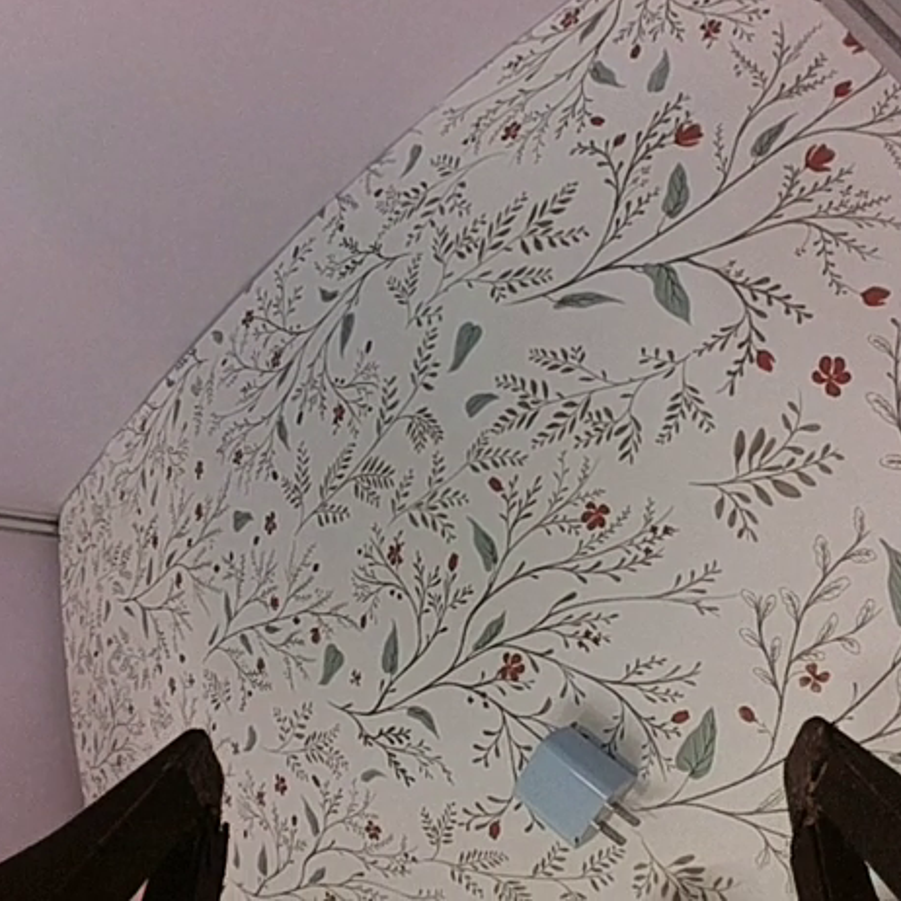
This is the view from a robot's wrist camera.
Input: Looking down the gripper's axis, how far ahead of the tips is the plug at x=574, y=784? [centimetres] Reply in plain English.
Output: Ignoring sideways offset, the plug at x=574, y=784 is ahead of the fingertips along the gripper's axis by 11.1 centimetres.
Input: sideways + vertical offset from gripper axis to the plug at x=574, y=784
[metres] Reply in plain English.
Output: The sideways and vertical offset from the gripper's axis to the plug at x=574, y=784 is 0.034 metres to the right and 0.165 metres down.
